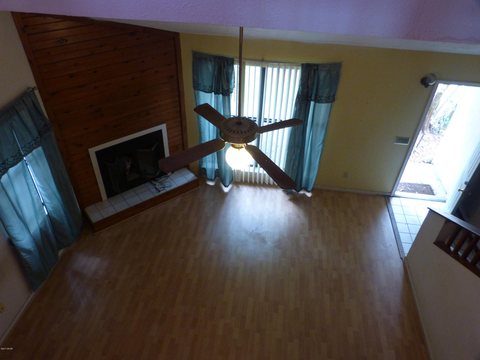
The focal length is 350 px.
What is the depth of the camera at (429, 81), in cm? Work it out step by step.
Opposite edges: (421, 84), (435, 75)
Physical span ≈ 21.9 cm
Span in pixels = √((435 − 421)² + (84 − 75)²) = 17 px
Distance from the camera = focal length × physical span / span in pixels = 350 × 21.9 / 17 = 450.9 cm
